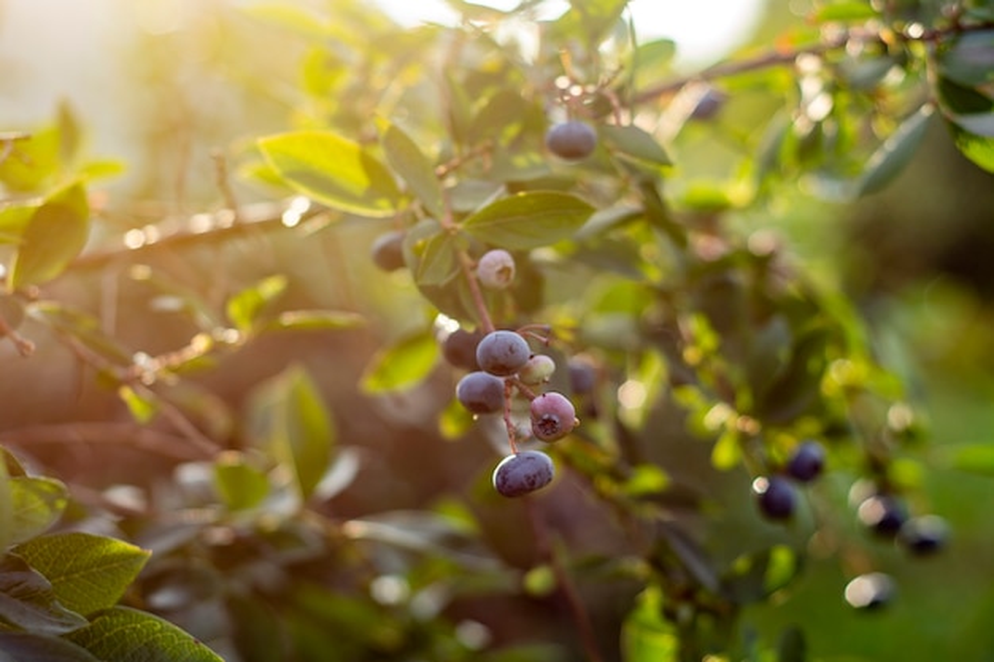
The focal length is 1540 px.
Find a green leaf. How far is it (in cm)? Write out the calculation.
Position in the image: (332, 172)
Opposite edges: (261, 138), (399, 202)
Apparent size = √((399 − 261)² + (202 − 138)²) = 152 px
Physical size ≈ 3.9 cm
Distance from the camera = focal length × physical size / apparent size = 1540 × 3.9 / 152 = 39.5 cm
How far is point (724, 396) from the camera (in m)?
0.491
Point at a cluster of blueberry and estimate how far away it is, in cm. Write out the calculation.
Position in the image: (497, 394)
Opposite edges: (481, 261), (547, 484)
Apparent size = √((547 − 481)² + (484 − 261)²) = 233 px
Physical size ≈ 5.2 cm
Distance from the camera = focal length × physical size / apparent size = 1540 × 5.2 / 233 = 34.4 cm
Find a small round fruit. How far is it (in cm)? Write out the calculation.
Position in the image: (523, 473)
Opposite edges: (494, 483), (551, 464)
Apparent size = √((551 − 494)² + (483 − 464)²) = 60 px
Physical size ≈ 1.3 cm
Distance from the camera = focal length × physical size / apparent size = 1540 × 1.3 / 60 = 33.4 cm
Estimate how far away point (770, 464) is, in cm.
47.6
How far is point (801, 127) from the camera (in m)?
0.498
